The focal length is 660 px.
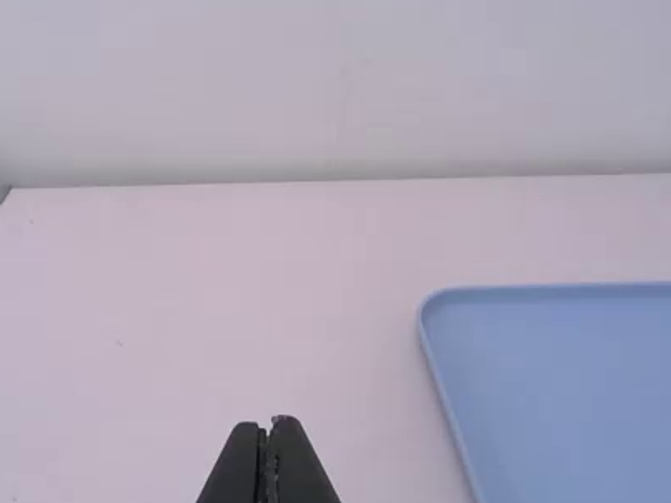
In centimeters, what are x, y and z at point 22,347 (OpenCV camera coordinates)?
(-19.2, 5.9, 38.5)

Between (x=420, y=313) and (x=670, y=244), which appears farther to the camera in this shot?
(x=670, y=244)

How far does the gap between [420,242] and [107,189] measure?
27.0cm

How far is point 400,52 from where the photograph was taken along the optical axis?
1.794ft

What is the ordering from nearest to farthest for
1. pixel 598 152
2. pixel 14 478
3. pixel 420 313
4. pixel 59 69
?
pixel 14 478 → pixel 420 313 → pixel 59 69 → pixel 598 152

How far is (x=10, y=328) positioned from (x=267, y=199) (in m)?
0.23

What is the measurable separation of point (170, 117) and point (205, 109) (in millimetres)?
32

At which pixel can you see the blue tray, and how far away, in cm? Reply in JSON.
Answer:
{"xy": [620, 442], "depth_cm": 35.8}

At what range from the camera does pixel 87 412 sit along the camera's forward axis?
34.9 cm

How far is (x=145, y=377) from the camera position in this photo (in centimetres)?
37.3

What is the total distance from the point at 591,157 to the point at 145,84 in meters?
0.41

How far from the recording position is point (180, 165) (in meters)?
0.58

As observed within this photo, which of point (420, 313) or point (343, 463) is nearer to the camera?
point (343, 463)

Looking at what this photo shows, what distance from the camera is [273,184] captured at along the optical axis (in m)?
0.57

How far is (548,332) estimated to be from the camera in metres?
0.43

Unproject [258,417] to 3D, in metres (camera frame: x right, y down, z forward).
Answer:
(-0.042, 0.089, 0.356)

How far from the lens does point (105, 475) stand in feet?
1.04

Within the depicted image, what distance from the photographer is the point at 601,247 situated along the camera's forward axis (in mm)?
514
